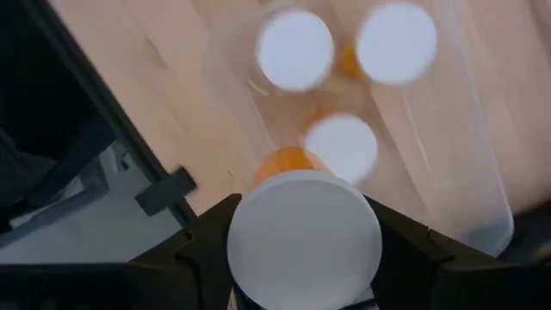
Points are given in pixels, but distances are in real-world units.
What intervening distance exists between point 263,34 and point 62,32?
0.632 feet

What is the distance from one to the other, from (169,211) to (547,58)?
0.355 meters

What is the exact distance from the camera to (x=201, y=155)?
0.840 ft

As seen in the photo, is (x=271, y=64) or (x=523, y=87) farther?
(x=523, y=87)

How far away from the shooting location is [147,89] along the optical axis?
9.52 inches

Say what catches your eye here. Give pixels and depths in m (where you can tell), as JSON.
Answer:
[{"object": "white cap", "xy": [303, 207], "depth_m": 0.082}, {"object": "clear bin", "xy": [469, 164]}, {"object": "white-capped medicine bottle", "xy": [303, 239], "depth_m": 0.083}]

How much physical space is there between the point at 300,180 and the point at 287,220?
13 mm

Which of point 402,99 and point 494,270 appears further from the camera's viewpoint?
point 402,99

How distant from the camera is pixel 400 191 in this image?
256mm

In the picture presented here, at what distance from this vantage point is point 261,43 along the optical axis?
0.519 ft

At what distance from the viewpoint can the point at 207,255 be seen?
65 mm

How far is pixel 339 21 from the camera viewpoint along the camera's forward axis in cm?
21.8

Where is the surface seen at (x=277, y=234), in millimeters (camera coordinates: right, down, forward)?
(1, 23, 83)

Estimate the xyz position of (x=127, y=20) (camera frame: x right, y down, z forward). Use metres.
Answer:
(-0.121, -0.113, 0.227)

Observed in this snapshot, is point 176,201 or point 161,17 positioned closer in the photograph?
point 161,17

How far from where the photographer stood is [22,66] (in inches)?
9.93

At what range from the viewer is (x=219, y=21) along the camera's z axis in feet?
0.732
